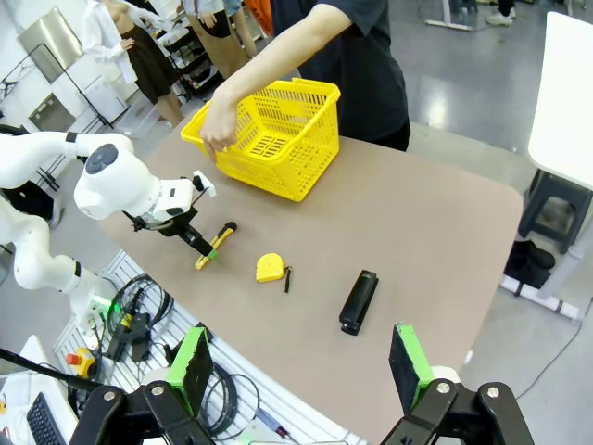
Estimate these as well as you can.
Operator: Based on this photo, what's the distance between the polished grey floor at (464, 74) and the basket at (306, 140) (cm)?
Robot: 232.9 centimetres
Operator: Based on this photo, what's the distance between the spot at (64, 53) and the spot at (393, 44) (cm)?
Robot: 399.8 centimetres
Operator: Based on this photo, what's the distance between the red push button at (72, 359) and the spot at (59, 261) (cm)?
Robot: 30.7 centimetres
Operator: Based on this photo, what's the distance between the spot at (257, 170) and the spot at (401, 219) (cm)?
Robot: 33.1 centimetres
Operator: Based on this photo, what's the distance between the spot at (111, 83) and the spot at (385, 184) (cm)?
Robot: 450.5 centimetres
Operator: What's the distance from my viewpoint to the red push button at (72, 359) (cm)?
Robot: 82.8 centimetres
